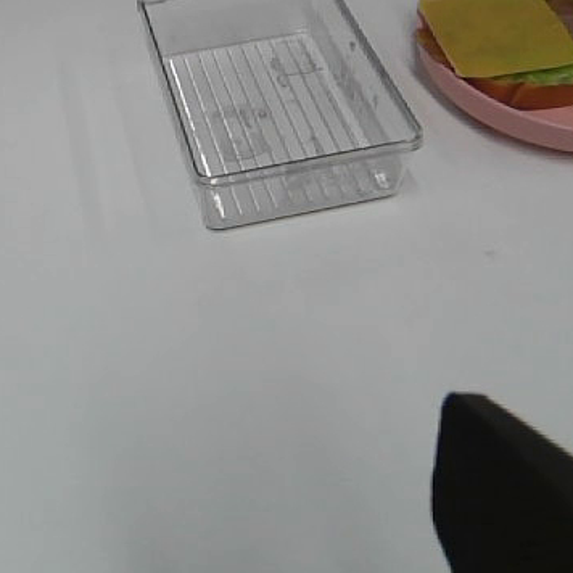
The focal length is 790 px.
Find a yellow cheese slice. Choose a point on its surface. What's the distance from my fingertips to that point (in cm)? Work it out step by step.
Where the fingertips would meet: pixel (194, 453), depth: about 12.1 cm
Yellow cheese slice: pixel (504, 31), depth: about 52.9 cm
Ahead = object depth - fingertip depth = 52.9 - 12.1 = 40.8 cm
Right of the fingertips: about 20.5 cm
Down from the fingertips: about -17.3 cm
Straight-line distance = sqrt(ahead^2 + right^2 + down^2) = sqrt(40.8^2 + 20.5^2 + (-17.3)^2) = 48.8 cm
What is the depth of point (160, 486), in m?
0.37
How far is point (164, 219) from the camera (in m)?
0.48
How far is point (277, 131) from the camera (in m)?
0.53
